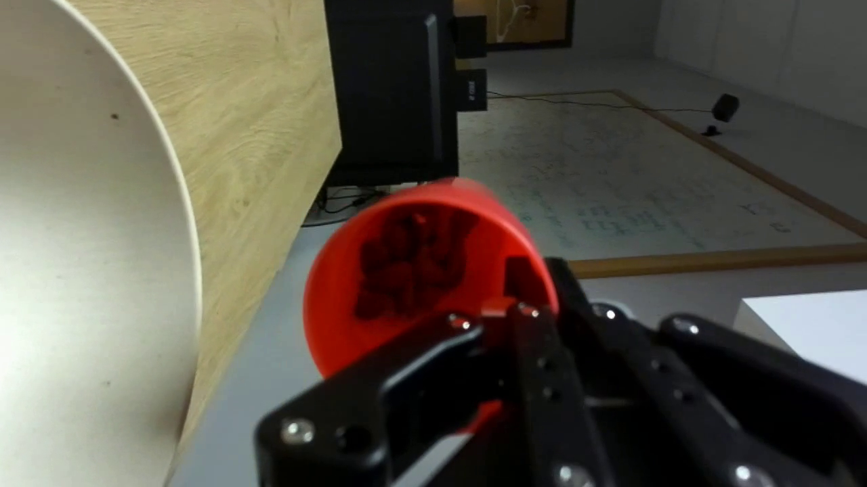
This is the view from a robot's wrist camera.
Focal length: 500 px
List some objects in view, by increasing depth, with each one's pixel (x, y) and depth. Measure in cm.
- white bowl: [100, 279], 17.0 cm
- small brown piece: [370, 305], 18.9 cm
- small brown piece: [391, 279], 19.4 cm
- small brown piece: [404, 303], 19.5 cm
- small brown piece: [456, 264], 20.4 cm
- black monitor: [393, 62], 105.0 cm
- whiteboard: [586, 182], 251.1 cm

